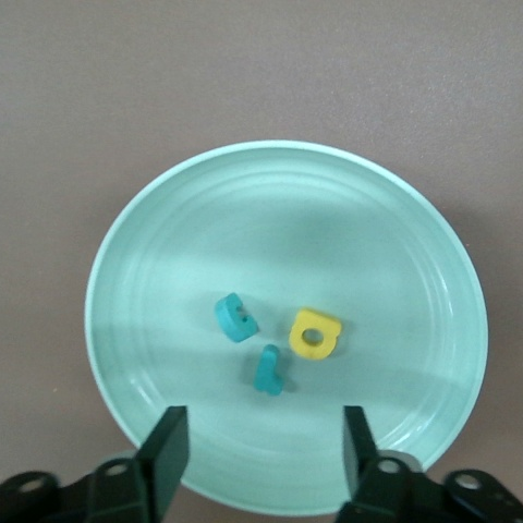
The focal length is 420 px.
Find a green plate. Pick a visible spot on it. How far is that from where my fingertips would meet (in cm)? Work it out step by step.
Where the fingertips would meet: at (264, 425), depth ≈ 16.4 cm
Green plate: at (397, 217), depth ≈ 19.7 cm
Forward = object depth - fingertip depth = 19.7 - 16.4 = 3.3 cm
Right of the fingertips ≈ 6.0 cm
Down from the fingertips ≈ -8.5 cm
Total distance = sqrt(forward^2 + right^2 + down^2) = sqrt(3.3^2 + 6.0^2 + (-8.5)^2) = 10.9 cm
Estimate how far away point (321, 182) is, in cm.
19.7
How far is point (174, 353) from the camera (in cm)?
23.4
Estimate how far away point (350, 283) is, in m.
0.22
